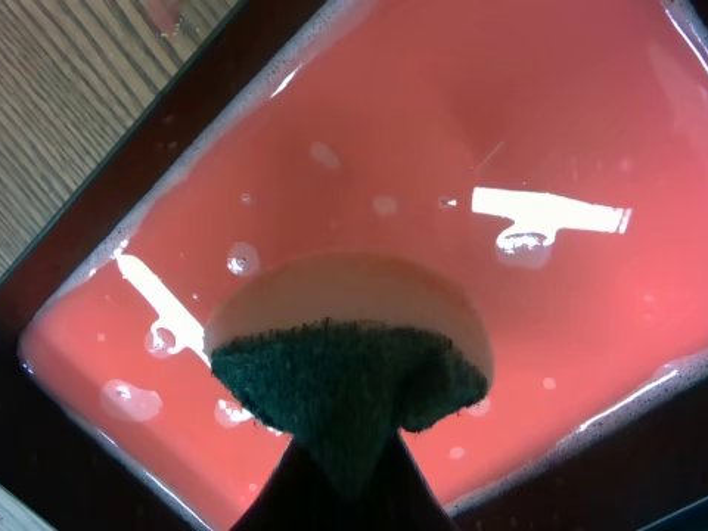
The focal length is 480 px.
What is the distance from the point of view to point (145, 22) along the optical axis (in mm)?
155

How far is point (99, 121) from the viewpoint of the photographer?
16.6 cm

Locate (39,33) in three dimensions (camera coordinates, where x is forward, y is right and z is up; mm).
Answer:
(159, -107, 79)

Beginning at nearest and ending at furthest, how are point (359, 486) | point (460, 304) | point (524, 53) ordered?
point (359, 486), point (524, 53), point (460, 304)

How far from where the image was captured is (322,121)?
154 mm

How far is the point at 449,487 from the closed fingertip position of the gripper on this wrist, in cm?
12.2

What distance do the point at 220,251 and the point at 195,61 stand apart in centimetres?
7.1

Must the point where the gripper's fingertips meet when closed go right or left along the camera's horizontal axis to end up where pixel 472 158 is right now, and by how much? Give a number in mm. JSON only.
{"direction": "right", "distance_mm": 40}

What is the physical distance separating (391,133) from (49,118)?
122mm

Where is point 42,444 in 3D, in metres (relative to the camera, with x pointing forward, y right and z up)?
(0.182, -0.121, -0.069)

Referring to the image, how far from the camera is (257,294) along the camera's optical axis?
171mm

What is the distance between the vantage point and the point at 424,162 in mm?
155

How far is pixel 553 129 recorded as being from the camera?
148mm

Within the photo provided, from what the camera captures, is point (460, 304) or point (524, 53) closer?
point (524, 53)

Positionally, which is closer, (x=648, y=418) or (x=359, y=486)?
(x=359, y=486)

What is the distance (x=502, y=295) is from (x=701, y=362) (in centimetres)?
7.3

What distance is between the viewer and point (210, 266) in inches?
6.82

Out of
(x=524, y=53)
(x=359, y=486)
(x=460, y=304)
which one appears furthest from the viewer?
(x=460, y=304)

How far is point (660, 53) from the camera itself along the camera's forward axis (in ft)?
0.453

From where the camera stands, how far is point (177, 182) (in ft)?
0.535

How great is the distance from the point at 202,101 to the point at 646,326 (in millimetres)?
162

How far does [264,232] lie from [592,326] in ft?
0.390

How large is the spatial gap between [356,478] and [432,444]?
130 millimetres

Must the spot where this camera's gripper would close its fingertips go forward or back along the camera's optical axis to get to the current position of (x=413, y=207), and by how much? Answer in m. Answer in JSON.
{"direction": "forward", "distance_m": 0.065}

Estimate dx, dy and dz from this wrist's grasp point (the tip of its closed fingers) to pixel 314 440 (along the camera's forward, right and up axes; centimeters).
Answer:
(-1.9, -0.4, 0.6)

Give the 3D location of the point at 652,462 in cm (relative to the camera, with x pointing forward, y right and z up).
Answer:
(15.9, 9.9, -6.6)
